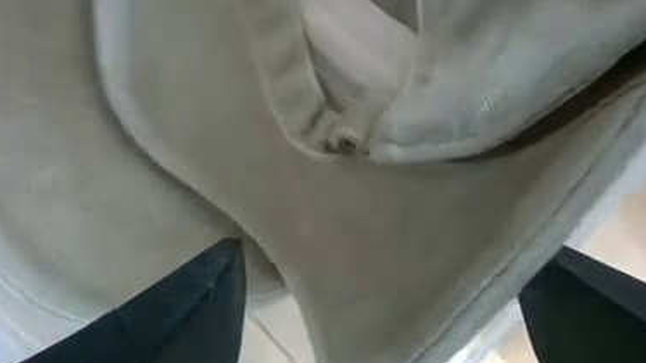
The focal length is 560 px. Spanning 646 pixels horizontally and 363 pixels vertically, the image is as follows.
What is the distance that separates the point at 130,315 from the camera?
0.075 meters

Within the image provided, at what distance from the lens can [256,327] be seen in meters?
0.306

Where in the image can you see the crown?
(360, 18)

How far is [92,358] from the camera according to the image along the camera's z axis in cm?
6.4

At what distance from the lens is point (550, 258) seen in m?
0.094

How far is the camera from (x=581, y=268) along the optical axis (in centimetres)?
8.7

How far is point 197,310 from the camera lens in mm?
78

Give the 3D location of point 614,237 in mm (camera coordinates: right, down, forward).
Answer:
(142, 27, 269)

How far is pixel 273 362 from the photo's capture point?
306 millimetres

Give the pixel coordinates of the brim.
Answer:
(377, 292)

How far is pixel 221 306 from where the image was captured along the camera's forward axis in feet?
0.293

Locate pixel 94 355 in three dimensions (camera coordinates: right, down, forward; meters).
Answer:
(-0.026, 0.020, 0.065)
